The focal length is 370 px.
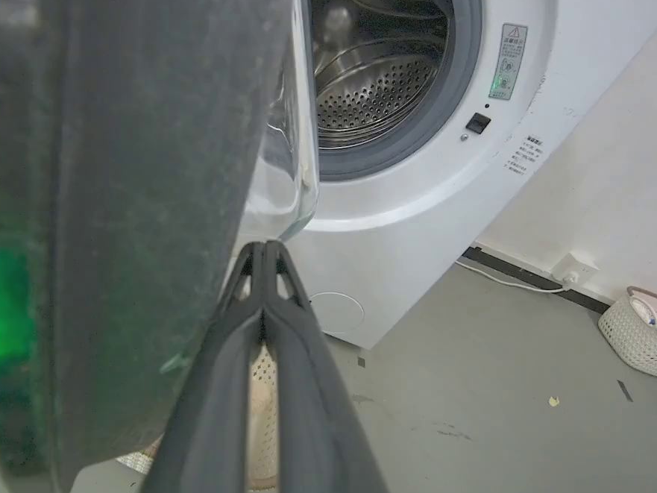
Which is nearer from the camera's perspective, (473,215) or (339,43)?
(473,215)

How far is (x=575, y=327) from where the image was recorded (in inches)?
47.94

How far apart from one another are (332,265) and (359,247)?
0.187 ft

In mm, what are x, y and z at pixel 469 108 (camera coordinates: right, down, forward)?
(174, -172, 474)

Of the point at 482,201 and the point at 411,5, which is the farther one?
the point at 411,5

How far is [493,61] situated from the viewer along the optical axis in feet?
1.440

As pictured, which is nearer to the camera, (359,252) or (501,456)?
(359,252)

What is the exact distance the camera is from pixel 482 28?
1.379 feet

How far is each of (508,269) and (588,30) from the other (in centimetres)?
95.8

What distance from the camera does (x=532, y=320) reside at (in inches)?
45.21

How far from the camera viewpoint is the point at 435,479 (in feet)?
2.143

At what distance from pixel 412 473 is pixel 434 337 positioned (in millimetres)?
337

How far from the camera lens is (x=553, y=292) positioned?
1299 mm

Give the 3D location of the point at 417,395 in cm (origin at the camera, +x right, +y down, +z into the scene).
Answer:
(17.3, 29.7, 76.4)

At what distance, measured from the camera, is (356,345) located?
0.746m

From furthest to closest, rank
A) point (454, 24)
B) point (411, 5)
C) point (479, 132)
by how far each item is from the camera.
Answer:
1. point (411, 5)
2. point (479, 132)
3. point (454, 24)

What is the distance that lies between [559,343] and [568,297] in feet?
0.922

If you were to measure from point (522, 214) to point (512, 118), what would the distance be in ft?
2.496

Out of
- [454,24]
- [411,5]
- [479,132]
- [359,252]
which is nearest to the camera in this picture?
[454,24]

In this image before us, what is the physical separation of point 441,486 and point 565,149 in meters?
0.870

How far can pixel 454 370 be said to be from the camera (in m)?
0.863

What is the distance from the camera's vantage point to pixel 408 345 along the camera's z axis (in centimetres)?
85.3

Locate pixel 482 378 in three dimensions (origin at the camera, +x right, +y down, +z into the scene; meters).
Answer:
(0.340, 0.297, 0.881)
